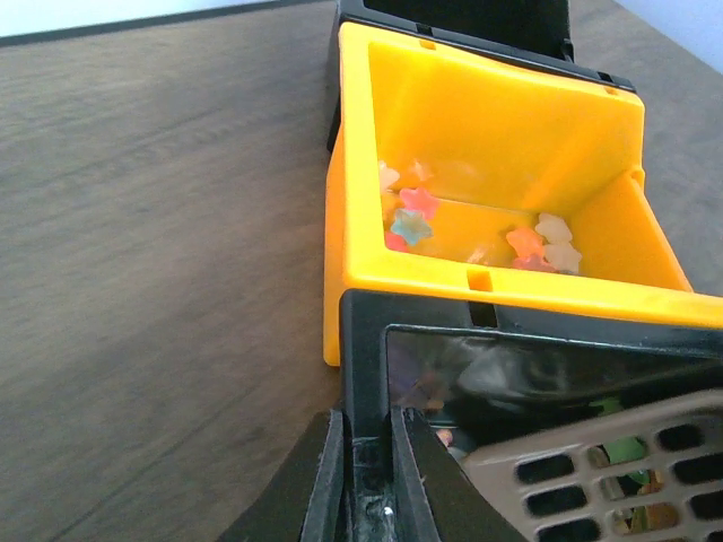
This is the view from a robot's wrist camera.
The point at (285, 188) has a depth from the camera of 0.222 metres.
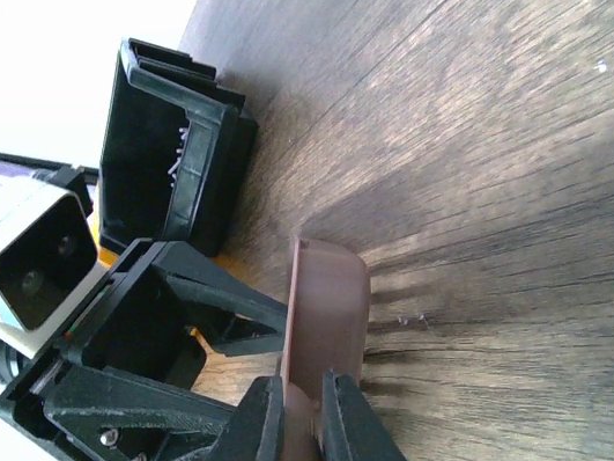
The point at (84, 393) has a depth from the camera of 0.160 metres.
